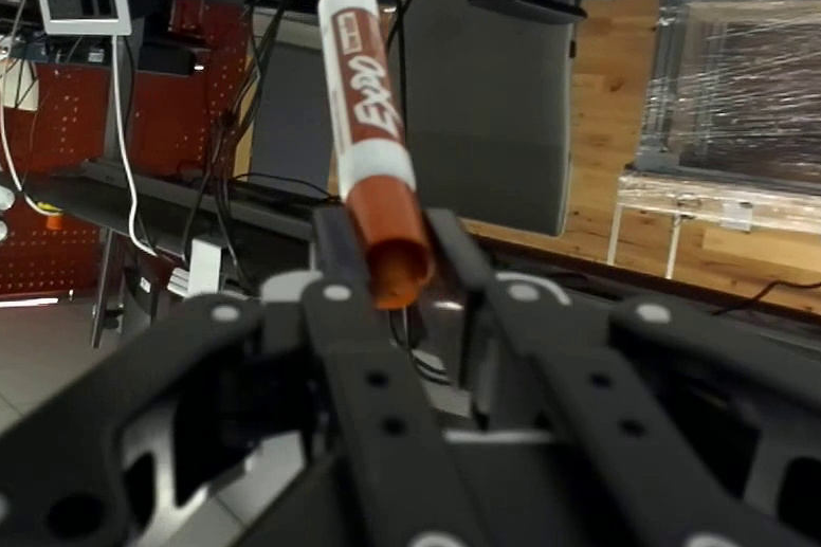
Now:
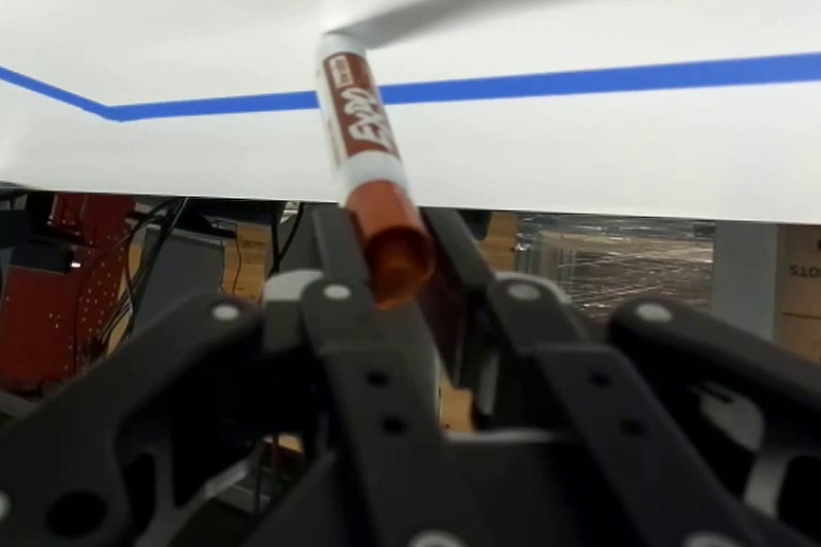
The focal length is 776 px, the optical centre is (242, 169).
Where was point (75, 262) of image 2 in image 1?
[198, 65]
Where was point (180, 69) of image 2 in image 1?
out of view
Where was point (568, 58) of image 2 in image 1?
out of view
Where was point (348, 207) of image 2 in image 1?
on the gripper
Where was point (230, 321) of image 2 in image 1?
on the gripper
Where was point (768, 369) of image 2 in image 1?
on the gripper
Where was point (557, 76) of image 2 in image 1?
out of view
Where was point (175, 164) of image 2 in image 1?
out of view
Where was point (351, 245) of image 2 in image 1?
on the gripper
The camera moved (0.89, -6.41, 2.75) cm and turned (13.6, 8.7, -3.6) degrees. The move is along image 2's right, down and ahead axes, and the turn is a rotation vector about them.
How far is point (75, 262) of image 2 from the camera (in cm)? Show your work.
Same point in image 1: (198, 65)
Lens distortion: small
Corrected for the turn = (198, 65) rotated by (-13.6, -8.7, 3.6) degrees = (79, 244)
Shift in y = 244 − 262 = -18 px
Pixels from centre = 244 − 169 = 75 px
Depth = (focal length × move down − pixels from centre × move ahead) ÷ shift = (776 × (-6.41) − 75 × 2.75) ÷ (-18) = (-4974.16 − 206.25) ÷ (-18) = -5180.41 ÷ (-18) = 287.8 cm
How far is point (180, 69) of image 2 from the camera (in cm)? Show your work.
Same point in image 1: out of view, so can't triangulate
Estimated depth ≈ 32.1 cm
